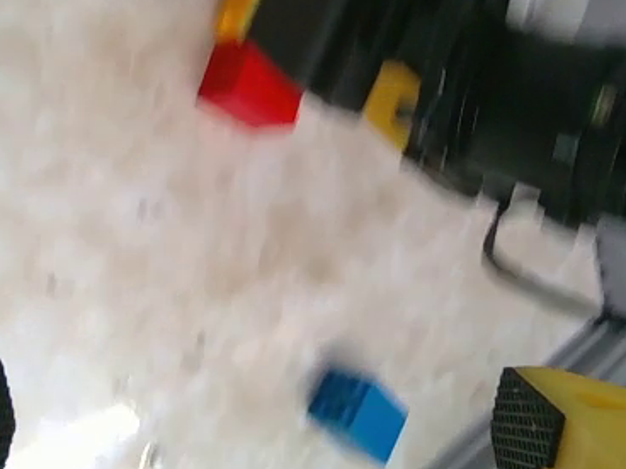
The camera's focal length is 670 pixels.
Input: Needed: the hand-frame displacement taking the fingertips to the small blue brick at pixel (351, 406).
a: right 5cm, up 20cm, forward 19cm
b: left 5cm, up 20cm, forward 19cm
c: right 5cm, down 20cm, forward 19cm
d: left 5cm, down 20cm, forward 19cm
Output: c: right 5cm, down 20cm, forward 19cm
